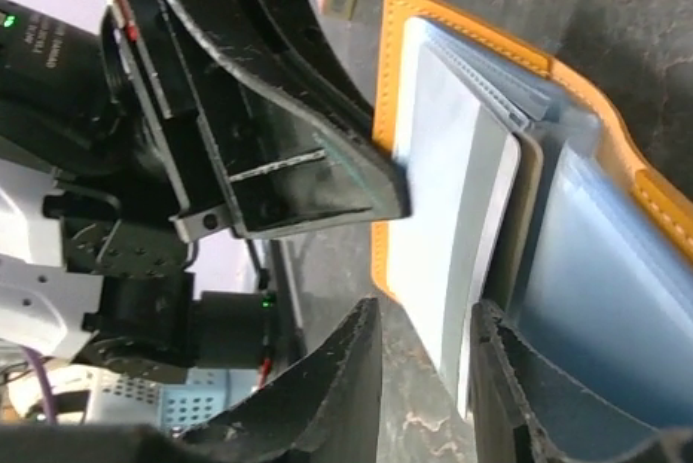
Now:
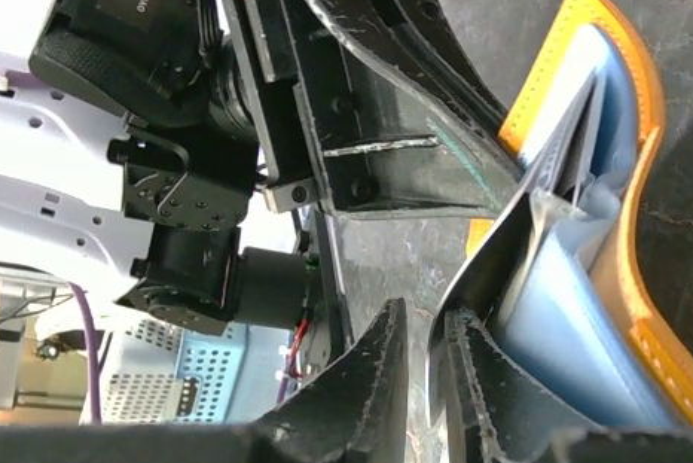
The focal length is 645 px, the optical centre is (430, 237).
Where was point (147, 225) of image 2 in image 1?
[95, 279]
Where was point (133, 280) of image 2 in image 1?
[85, 335]
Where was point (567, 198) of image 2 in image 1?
moved
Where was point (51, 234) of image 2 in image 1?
out of view
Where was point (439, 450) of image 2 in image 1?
out of view
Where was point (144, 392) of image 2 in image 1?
hidden
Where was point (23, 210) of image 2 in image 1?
out of view
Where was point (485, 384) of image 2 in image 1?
on the gripper
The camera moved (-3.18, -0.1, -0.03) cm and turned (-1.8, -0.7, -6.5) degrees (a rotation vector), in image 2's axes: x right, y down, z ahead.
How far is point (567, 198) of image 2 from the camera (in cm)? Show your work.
Same point in image 1: it moved, so can't triangulate
Depth ≈ 13.6 cm
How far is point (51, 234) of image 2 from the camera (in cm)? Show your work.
Same point in image 1: out of view, so can't triangulate
Depth ≈ 41.0 cm
